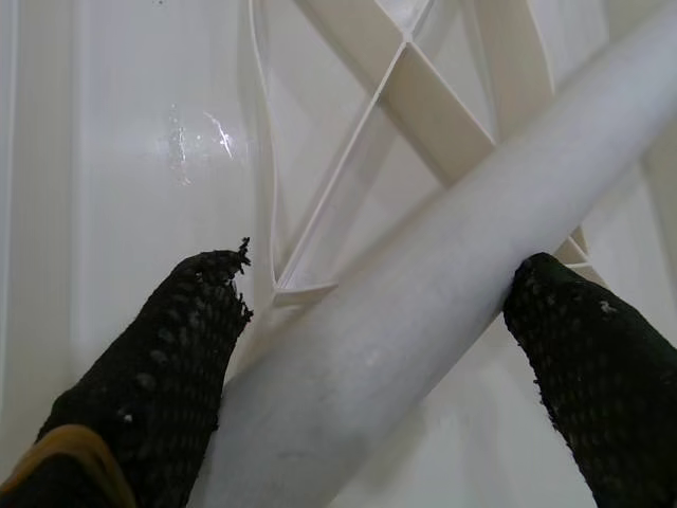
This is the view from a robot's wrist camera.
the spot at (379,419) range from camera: 8.6 centimetres
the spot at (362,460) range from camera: 8.5 centimetres
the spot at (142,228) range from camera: 12.4 centimetres
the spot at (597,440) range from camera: 6.5 centimetres
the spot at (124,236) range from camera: 12.2 centimetres
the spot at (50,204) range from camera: 11.7 centimetres
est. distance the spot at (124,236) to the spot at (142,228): 0.5 centimetres
